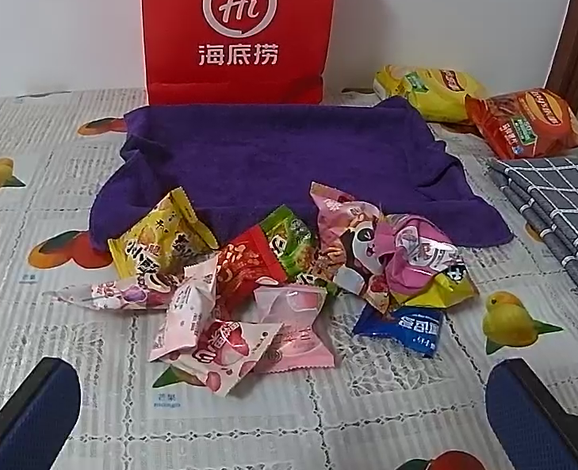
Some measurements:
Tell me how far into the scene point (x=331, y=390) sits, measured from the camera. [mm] The distance between the lens and point (x=331, y=390) is 313 millimeters.
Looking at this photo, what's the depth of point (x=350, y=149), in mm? Seen from the camera, point (x=350, y=149) lies at a depth of 560 millimeters.
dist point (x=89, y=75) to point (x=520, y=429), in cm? Point (x=520, y=429) lies at a distance from point (x=89, y=75) of about 70.5 centimeters.
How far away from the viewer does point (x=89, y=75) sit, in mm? The z-distance from the camera to point (x=89, y=75) is 643 millimeters.
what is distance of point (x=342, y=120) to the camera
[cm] The range from the camera to point (x=342, y=120) is 57.9 centimeters.
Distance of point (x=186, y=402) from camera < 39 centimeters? yep
